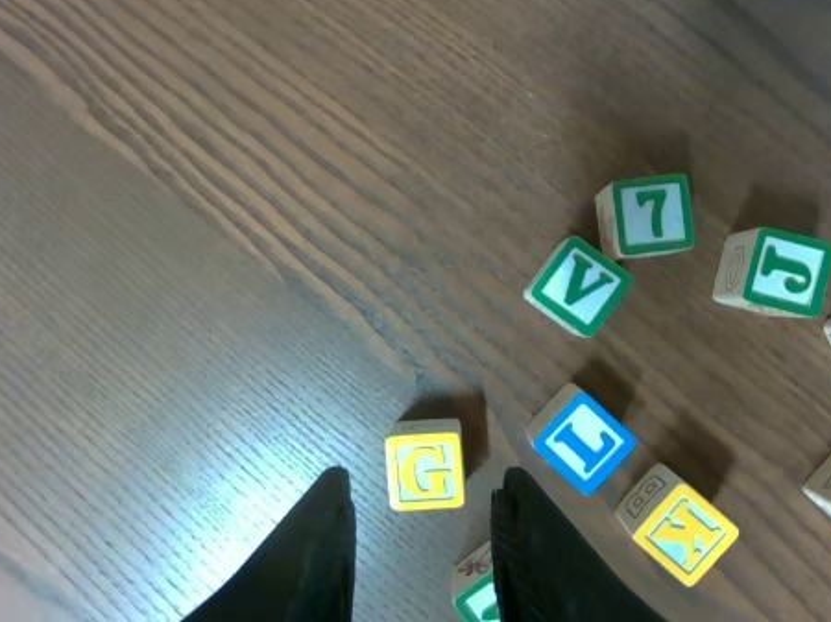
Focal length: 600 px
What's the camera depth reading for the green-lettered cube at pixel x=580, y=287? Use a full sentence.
The green-lettered cube at pixel x=580, y=287 lies at roughly 23.6 centimeters from the camera.

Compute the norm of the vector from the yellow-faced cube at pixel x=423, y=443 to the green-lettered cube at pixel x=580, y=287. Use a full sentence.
The distance from the yellow-faced cube at pixel x=423, y=443 to the green-lettered cube at pixel x=580, y=287 is 8.8 centimeters.

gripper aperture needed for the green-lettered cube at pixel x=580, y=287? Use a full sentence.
Measured across, the green-lettered cube at pixel x=580, y=287 comes to 3.1 centimeters.

